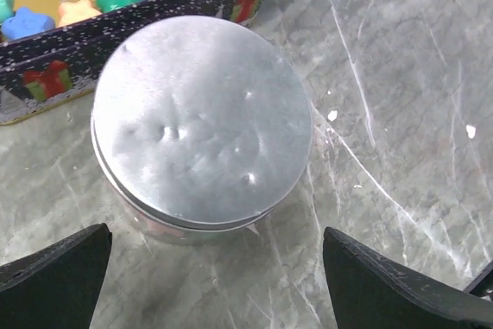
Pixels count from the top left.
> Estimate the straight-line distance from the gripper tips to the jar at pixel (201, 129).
That's about 1.7 in.
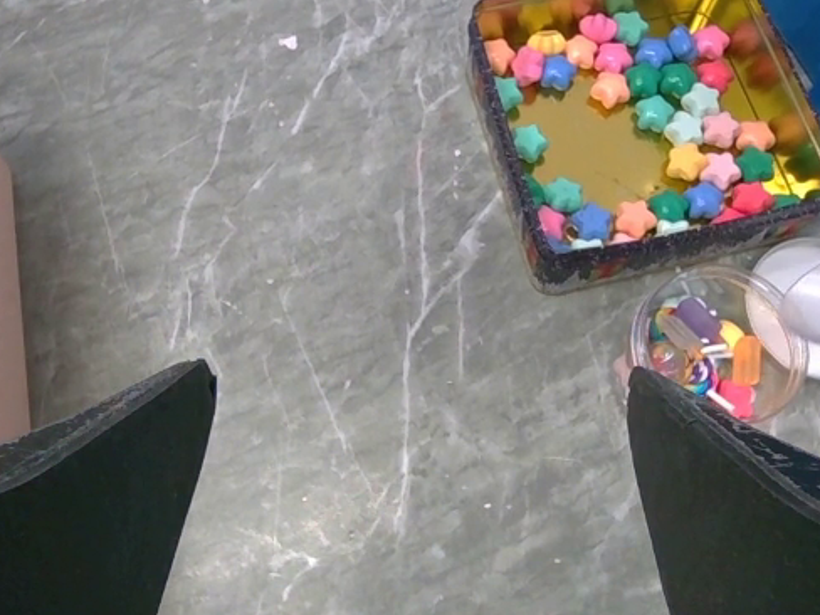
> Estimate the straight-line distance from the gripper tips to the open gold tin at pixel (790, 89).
That's about 14.2 in.
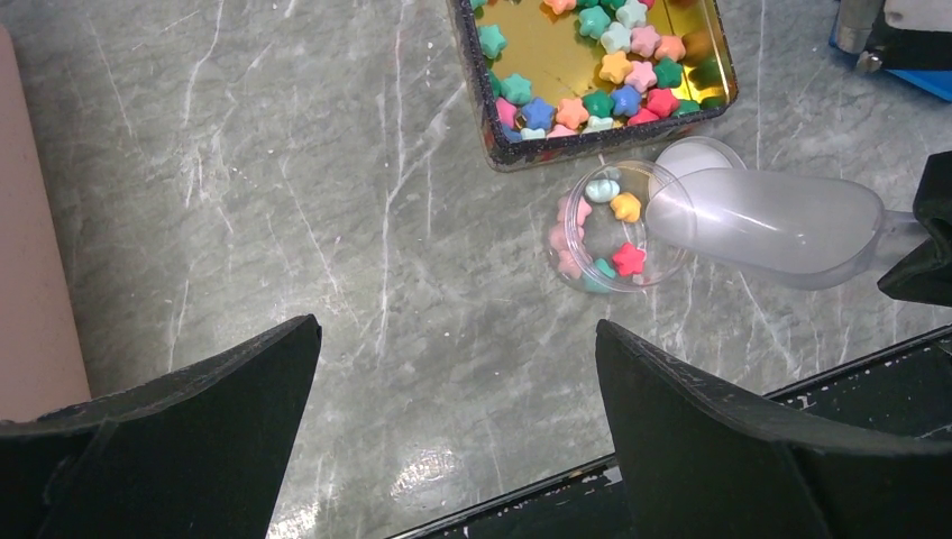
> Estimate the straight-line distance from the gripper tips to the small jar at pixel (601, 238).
That's about 9.3 in.
